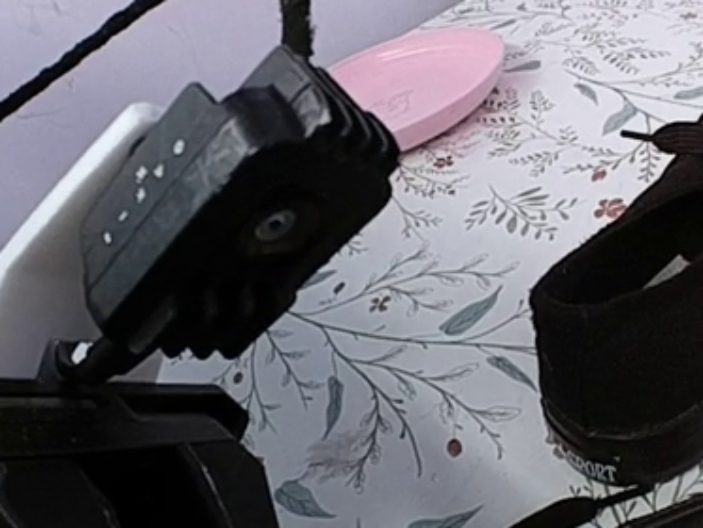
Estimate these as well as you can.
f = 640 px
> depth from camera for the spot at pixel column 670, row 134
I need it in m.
0.208 m
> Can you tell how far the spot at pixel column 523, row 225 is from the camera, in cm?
31.7 cm
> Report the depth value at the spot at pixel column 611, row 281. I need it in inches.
7.1 in
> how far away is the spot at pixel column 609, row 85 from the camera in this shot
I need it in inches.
15.5 in
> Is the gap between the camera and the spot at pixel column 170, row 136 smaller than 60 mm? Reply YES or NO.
NO
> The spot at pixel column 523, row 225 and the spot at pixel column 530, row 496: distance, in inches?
6.1 in
